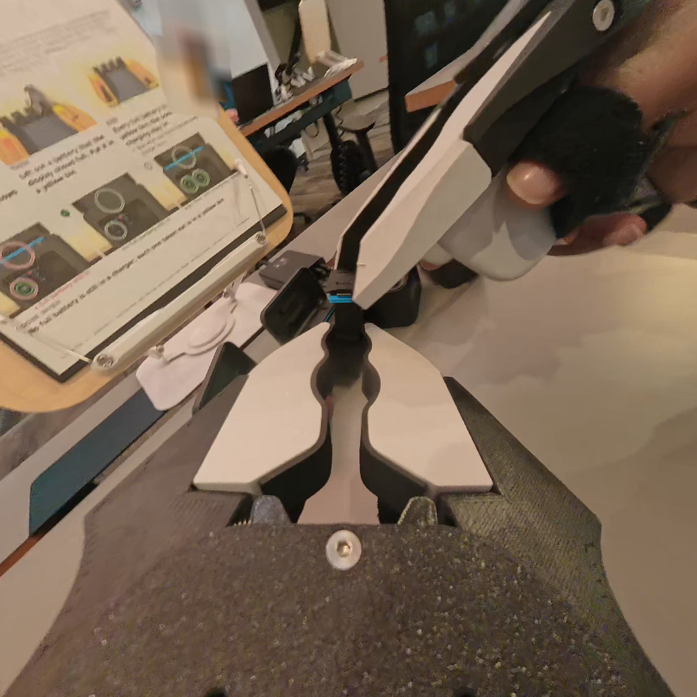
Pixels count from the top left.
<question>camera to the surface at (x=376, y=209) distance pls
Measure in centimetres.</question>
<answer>14.7 centimetres.</answer>
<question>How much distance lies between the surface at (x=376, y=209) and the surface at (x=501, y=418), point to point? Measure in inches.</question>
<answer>6.4 inches.</answer>
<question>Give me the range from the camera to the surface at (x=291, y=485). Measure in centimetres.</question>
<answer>6.8 centimetres.</answer>
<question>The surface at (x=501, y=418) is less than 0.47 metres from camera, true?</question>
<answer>Yes.</answer>
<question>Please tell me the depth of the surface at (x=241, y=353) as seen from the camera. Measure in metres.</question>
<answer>0.254 metres.</answer>
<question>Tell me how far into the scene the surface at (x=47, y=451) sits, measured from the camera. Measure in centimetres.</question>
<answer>39.6 centimetres.</answer>
